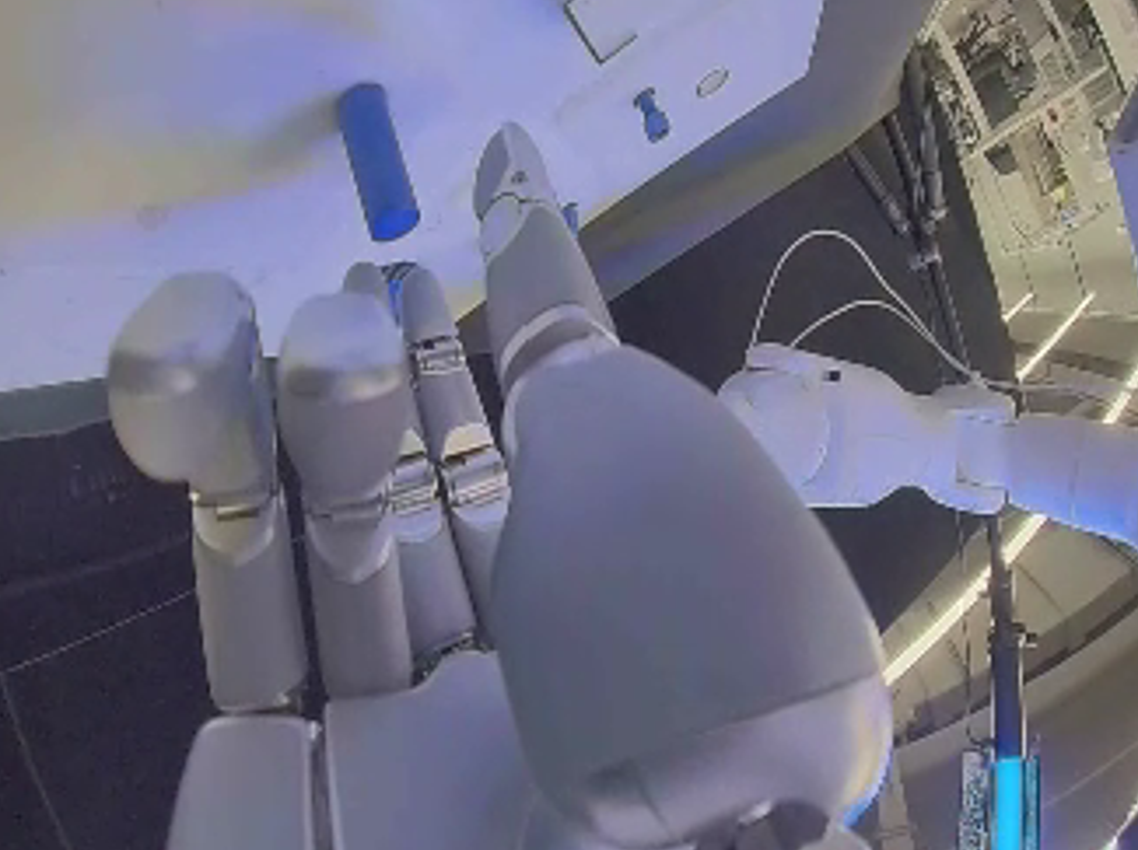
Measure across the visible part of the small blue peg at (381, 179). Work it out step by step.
Actual span ≈ 4.8 cm
Edges: (355, 84), (398, 239)
Span in the image = √((398 - 355)² + (239 - 84)²) = 161 px
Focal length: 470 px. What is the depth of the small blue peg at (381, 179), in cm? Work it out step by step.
Distance = focal length · actual span / span in the image = 470 · 4.8 / 161 = 14.0 cm
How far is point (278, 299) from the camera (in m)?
0.234
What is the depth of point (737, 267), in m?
0.747
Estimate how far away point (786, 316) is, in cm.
73.2
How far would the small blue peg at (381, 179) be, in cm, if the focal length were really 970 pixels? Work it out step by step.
Distance = focal length · actual span / span in the image = 970 · 4.8 / 161 = 28.9 cm
